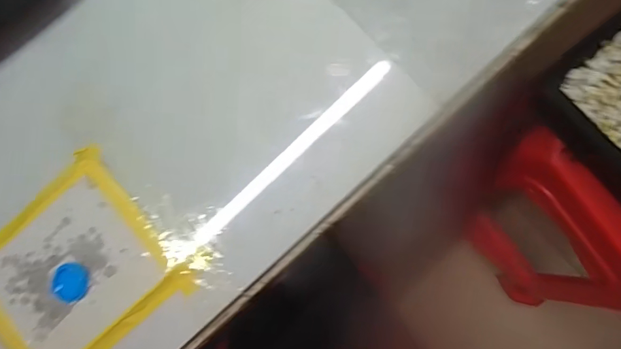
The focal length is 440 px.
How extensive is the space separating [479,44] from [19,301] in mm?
420

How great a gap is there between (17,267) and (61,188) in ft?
0.242

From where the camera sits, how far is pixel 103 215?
35.6 centimetres

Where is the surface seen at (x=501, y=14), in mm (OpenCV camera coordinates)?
(149, -125, 345)

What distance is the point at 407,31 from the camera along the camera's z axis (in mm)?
361

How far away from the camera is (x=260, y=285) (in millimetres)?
346

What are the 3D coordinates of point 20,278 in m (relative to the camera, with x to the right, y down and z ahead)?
(-0.237, 0.085, 0.361)

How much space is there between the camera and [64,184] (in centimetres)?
36.2

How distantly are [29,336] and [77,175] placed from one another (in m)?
0.135

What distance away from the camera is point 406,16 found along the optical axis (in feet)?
1.189

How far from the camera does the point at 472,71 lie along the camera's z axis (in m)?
0.343

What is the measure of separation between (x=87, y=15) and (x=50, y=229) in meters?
0.182

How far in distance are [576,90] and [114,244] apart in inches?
20.30

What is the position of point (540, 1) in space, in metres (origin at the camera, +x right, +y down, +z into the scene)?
(0.176, -0.133, 0.338)

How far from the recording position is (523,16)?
0.340 meters

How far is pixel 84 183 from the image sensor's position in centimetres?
35.6

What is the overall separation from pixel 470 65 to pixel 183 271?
0.277m

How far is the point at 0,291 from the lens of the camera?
36.0cm
